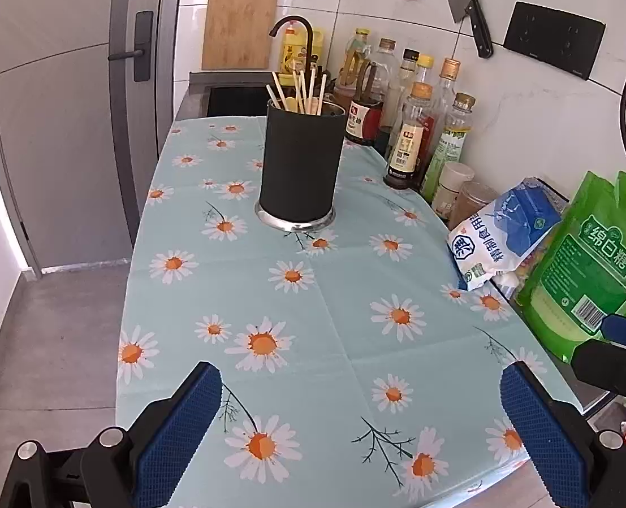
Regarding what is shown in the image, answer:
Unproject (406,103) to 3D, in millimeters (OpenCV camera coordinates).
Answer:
(154, -263, 548)

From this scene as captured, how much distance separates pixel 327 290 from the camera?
40.3cm

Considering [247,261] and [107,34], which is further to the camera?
[107,34]

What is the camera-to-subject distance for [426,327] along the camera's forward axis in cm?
37.1

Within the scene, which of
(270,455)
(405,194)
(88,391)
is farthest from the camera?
(88,391)

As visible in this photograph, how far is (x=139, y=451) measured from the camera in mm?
66

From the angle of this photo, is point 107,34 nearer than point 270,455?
No

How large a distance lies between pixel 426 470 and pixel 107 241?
1713 mm

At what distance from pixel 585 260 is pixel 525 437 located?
1.128ft

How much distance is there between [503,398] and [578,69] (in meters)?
0.46

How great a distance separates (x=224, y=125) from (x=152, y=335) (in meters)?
0.62

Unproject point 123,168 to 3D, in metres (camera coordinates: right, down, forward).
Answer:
(-0.831, -0.372, 1.327)

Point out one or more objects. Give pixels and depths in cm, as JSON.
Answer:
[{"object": "tap", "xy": [309, 46], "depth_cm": 105.6}, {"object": "green bag", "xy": [605, 259], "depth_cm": 29.0}, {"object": "black cylindrical utensil holder", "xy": [301, 161], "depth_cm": 43.1}, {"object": "blue-white bag", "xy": [509, 237], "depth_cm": 41.4}, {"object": "daisy tablecloth", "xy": [306, 321], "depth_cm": 36.2}]

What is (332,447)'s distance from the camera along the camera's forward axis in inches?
10.05

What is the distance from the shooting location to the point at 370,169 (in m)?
0.68

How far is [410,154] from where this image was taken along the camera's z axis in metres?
0.59

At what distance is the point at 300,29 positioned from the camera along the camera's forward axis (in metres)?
1.10

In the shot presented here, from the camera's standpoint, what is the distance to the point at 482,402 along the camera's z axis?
0.29 meters
